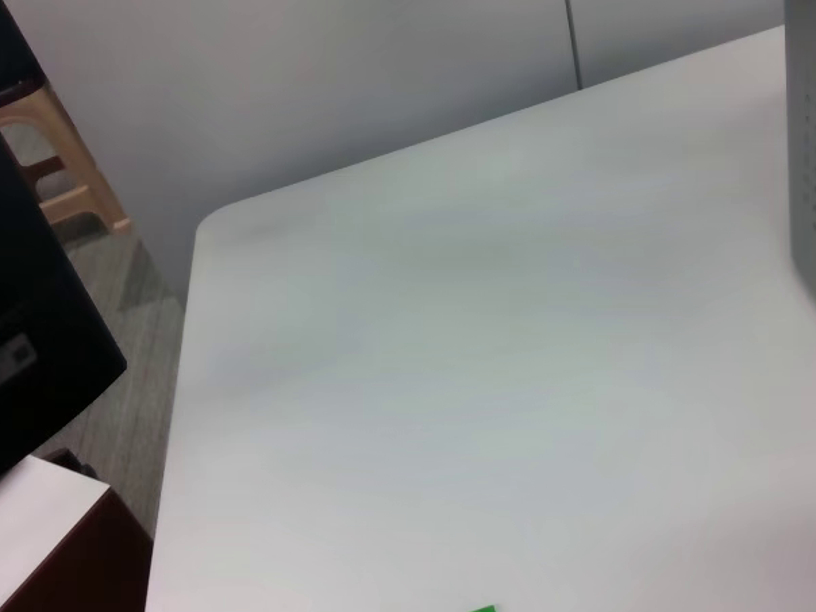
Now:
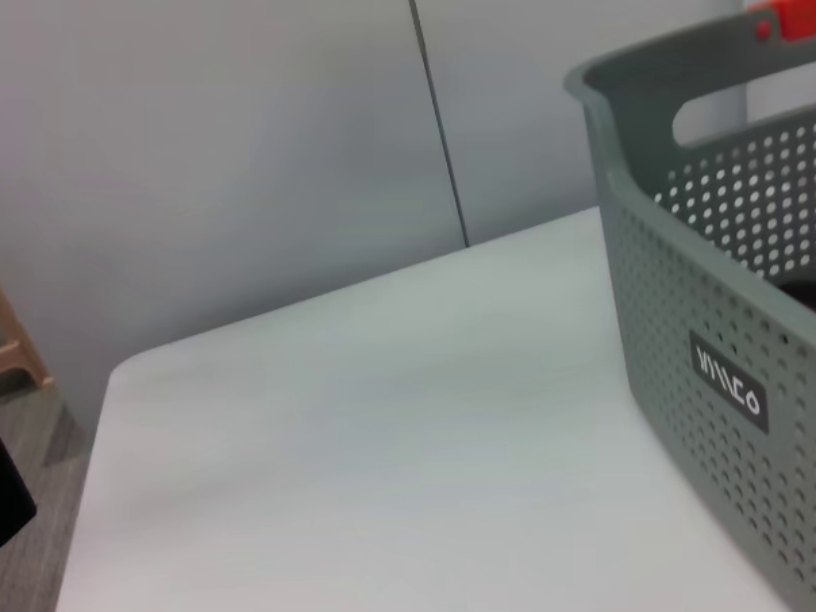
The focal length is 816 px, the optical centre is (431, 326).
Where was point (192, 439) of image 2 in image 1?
[290, 302]
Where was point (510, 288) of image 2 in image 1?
[637, 138]
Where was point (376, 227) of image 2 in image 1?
[479, 66]
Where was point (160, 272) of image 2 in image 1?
[243, 116]
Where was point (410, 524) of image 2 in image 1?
[539, 406]
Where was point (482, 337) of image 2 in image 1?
[608, 195]
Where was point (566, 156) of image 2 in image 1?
out of view
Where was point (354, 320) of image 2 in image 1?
[457, 174]
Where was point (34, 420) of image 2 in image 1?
[107, 265]
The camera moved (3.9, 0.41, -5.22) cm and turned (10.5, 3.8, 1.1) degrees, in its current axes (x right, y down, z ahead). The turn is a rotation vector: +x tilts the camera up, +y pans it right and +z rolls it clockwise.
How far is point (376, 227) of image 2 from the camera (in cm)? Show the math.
Match in image 1: (479, 66)
Lens distortion: small
With the camera's turn undone = (479, 66) rotated by (-10.5, -3.8, -1.1) degrees = (420, 223)
Shift in x = 420 - 376 = 44 px
Pixels from centre = 420 - 431 = -11 px
Depth = (focal length × move right - pixels from centre × move ahead) / shift = (816 × 3.9 - (-11) × (-5.22)) / 44 = (3182.4 - 57.42) / 44 = 3124.98 / 44 = 71.0 cm
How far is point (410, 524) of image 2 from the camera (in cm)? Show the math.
Match in image 1: (539, 406)
Lens distortion: small
With the camera's turn undone = (539, 406) rotated by (-10.5, -3.8, -1.1) degrees = (490, 559)
Shift in x = 490 - 410 = 80 px
Pixels from centre = 490 - 431 = 59 px
Depth = (focal length × move right - pixels from centre × move ahead) / shift = (816 × 3.9 - 59 × (-5.22)) / 80 = (3182.4 - (-307.98)) / 80 = 3490.38 / 80 = 43.6 cm
